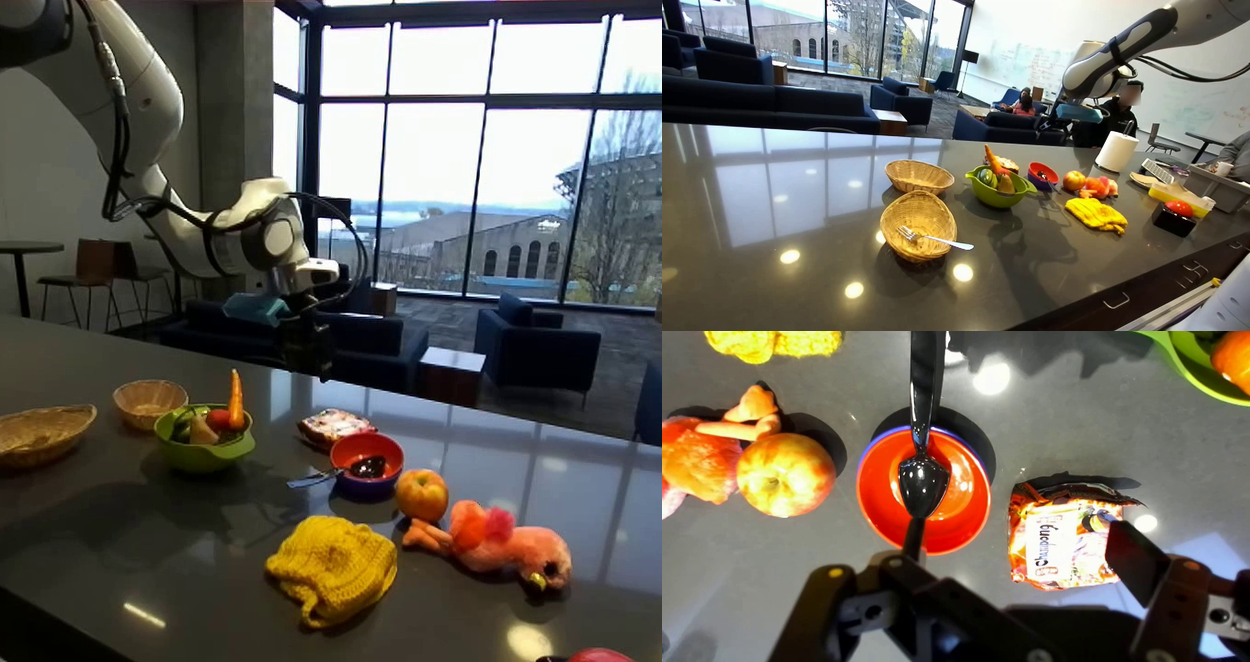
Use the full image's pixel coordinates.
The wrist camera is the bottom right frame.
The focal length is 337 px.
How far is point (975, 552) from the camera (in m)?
0.458
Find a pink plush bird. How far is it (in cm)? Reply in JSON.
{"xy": [699, 460], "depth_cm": 33.2}
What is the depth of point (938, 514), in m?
0.396
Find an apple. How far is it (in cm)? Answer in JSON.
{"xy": [786, 473], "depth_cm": 31.4}
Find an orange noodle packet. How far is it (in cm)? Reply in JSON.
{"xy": [1052, 551], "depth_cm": 39.8}
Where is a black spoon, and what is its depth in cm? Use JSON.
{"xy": [923, 482], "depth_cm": 35.1}
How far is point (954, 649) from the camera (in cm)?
8.6
